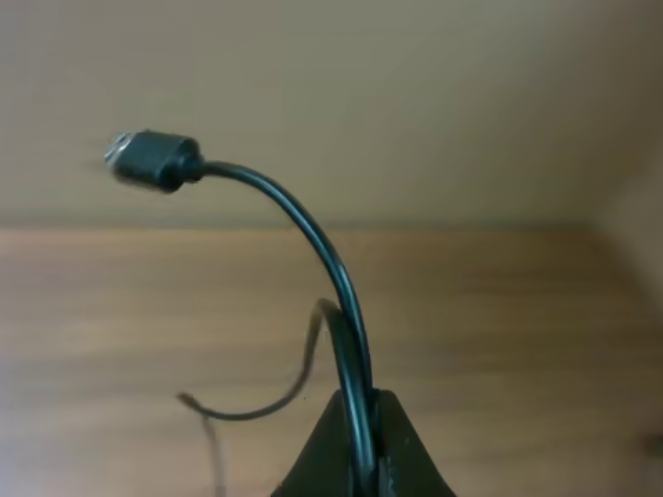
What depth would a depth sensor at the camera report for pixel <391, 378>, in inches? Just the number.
20.1

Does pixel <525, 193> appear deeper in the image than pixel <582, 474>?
yes

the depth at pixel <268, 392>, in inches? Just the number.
18.8

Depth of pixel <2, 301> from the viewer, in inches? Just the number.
19.8

